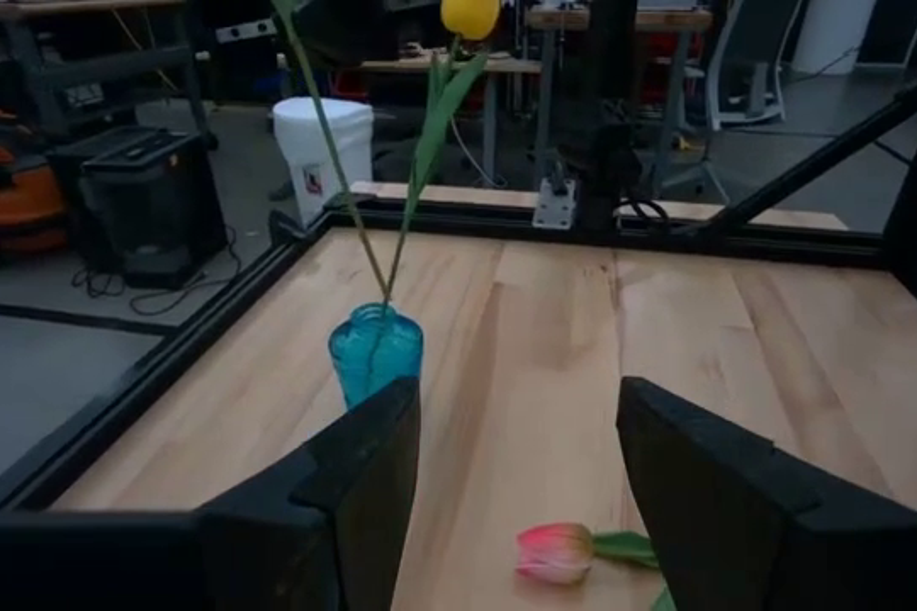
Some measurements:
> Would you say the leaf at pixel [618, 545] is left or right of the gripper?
right
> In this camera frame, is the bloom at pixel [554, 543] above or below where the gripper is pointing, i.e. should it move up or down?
down
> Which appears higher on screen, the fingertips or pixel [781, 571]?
the fingertips
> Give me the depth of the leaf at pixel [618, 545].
approximately 34.6 cm
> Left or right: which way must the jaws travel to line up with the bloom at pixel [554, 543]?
right
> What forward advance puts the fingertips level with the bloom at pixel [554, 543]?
approximately 16.6 cm
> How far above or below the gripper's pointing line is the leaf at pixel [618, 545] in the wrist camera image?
20.3 cm down
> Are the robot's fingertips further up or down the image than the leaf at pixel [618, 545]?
up
